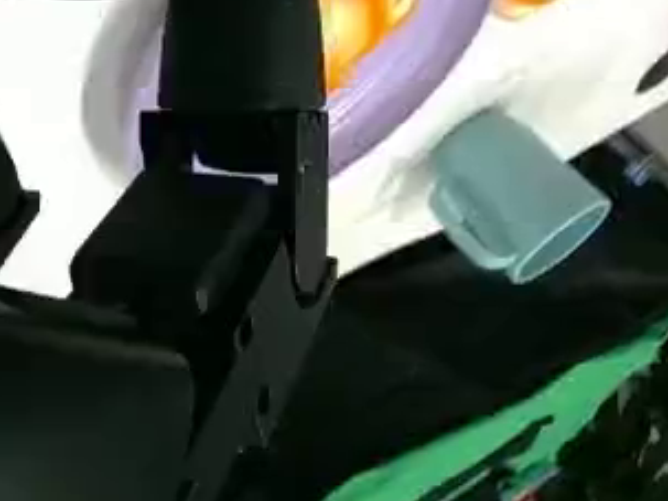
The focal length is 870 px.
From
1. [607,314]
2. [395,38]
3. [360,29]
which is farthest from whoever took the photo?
[607,314]

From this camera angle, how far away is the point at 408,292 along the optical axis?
1.039 metres

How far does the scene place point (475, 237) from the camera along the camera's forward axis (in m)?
0.576

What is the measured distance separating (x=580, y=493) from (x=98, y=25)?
3.584m

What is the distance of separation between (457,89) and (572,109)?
184 mm

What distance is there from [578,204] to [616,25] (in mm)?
137

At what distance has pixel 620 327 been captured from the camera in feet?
3.585

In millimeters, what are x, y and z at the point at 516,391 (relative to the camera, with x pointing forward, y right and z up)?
(1022, 200, -155)

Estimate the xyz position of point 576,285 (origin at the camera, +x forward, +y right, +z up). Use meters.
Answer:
(1.099, 0.287, -0.040)

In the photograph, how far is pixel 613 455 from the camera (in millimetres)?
3579

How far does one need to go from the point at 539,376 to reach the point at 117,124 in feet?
2.555

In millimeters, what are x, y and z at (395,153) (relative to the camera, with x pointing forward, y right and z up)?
(552, 38, 62)

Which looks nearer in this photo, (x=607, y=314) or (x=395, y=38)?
(x=395, y=38)

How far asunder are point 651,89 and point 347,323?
41.4cm

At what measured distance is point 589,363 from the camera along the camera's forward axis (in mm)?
1084

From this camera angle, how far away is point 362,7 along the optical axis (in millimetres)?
308

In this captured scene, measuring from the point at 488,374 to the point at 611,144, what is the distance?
37.8 cm

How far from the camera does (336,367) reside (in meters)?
0.981

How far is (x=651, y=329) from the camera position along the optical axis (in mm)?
1133

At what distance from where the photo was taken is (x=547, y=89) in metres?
0.618

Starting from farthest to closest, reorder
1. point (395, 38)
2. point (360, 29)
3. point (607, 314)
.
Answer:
point (607, 314) → point (395, 38) → point (360, 29)
